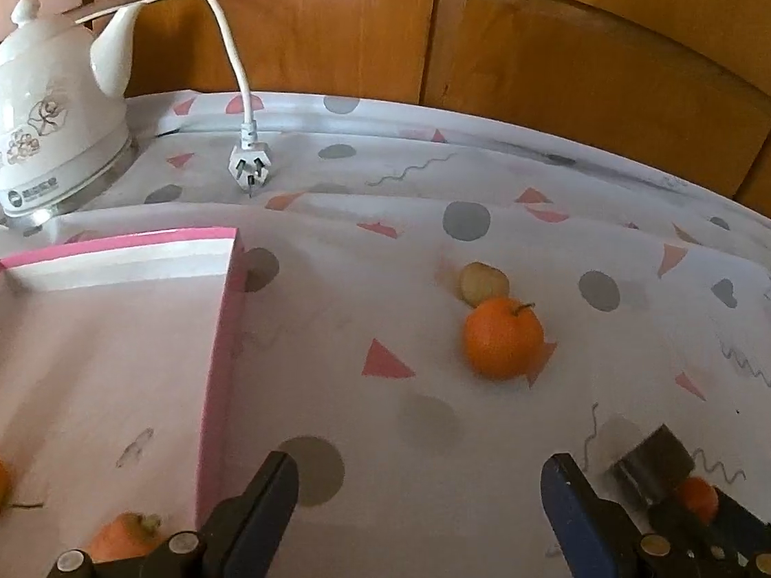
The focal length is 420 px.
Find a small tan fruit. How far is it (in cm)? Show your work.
Pixel: (483, 281)
Opposite edges: (457, 290), (505, 274)
Size in the image = sqrt((505 - 457)^2 + (290 - 274)^2) = 51 px
True size: about 2.7 cm
Distance from the camera = focal length * true size / size in the image = 420 * 2.7 / 51 = 22.2 cm
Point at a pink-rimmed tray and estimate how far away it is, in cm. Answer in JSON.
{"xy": [220, 347], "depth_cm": 16.4}
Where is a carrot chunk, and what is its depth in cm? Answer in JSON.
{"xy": [698, 498], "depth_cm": 15.3}
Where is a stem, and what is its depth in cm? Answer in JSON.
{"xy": [525, 307], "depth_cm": 19.5}
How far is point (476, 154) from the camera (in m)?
0.334
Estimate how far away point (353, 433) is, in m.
0.173
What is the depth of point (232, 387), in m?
0.175
